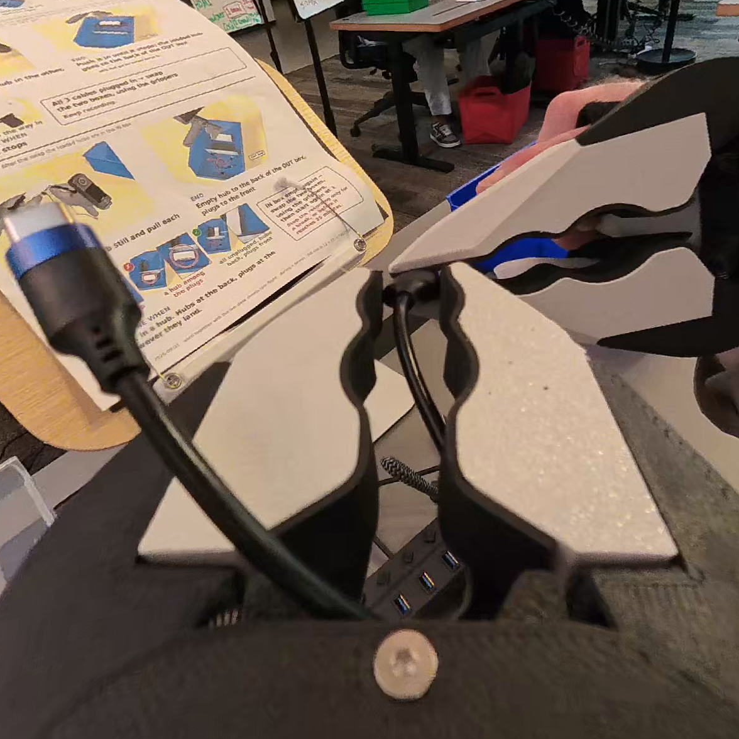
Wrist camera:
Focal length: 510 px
Between the spot at (562, 102) and the spot at (694, 474), which is at greater depth? Answer in JSON.
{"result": "spot at (562, 102)"}
What's the 3D distance the spot at (562, 102) to the spot at (328, 428) in centimeters? Answer in JSON.
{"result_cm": 15.8}
What's nearer the camera in this picture, the spot at (728, 256) or the spot at (612, 485)? Answer in JSON.
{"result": "spot at (612, 485)"}
how far away is the spot at (711, 613) from the camera in this shot
[centimeters] Answer in JSON.
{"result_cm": 5.7}
How far back from the lens is the spot at (606, 98) in centimeters? Answer in JSON.
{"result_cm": 16.2}
Can you tell how far the spot at (328, 428) is from the camera in centimeters? Answer in JSON.
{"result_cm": 8.2}
